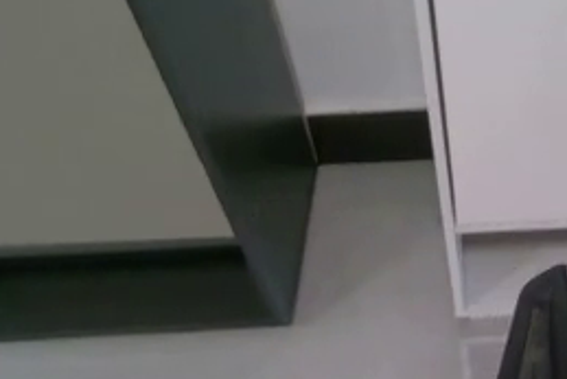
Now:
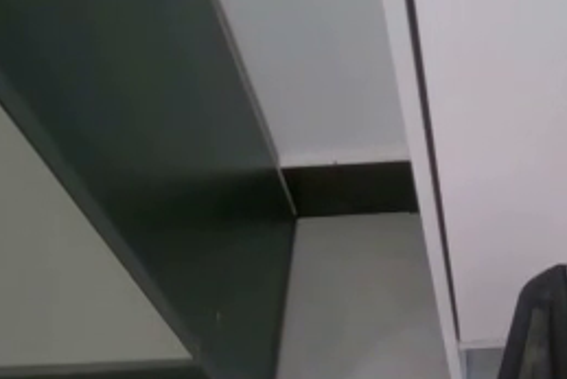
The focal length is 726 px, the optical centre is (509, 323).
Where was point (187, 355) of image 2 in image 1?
[236, 240]
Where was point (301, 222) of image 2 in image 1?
[321, 168]
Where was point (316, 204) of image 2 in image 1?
[335, 152]
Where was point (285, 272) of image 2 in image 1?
[310, 205]
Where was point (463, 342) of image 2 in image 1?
[459, 226]
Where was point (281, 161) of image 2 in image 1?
[306, 109]
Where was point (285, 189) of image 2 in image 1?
[309, 136]
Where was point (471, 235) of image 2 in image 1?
[466, 118]
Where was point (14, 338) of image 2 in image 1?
[95, 217]
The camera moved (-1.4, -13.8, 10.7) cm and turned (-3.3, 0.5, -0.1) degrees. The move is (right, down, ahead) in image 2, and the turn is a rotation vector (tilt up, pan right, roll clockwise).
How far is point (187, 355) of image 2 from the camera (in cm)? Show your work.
Same point in image 1: (236, 240)
Lens distortion: small
Corrected for the turn = (236, 240) rotated by (3.3, -0.5, 0.1) degrees = (227, 196)
Parallax in y = 196 − 355 = -159 px
Pixels from centre = 196 − 323 = -127 px
Depth = (focal length × move down − pixels from centre × move ahead) / parallax = (726 × (-13.8) − (-127) × 10.7) / (-159) = (-10018.8 − (-1358.9)) / (-159) = -8659.9 / (-159) = 54.5 cm
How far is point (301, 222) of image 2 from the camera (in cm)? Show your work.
Same point in image 1: (321, 168)
Lens distortion: small
Corrected for the turn = (321, 168) rotated by (3.3, -0.5, 0.1) degrees = (312, 123)
Parallax in y = 123 − 222 = -99 px
Pixels from centre = 123 − 323 = -200 px
Depth = (focal length × move down − pixels from centre × move ahead) / parallax = (726 × (-13.8) − (-200) × 10.7) / (-99) = (-10018.8 − (-2140)) / (-99) = -7878.8 / (-99) = 79.6 cm
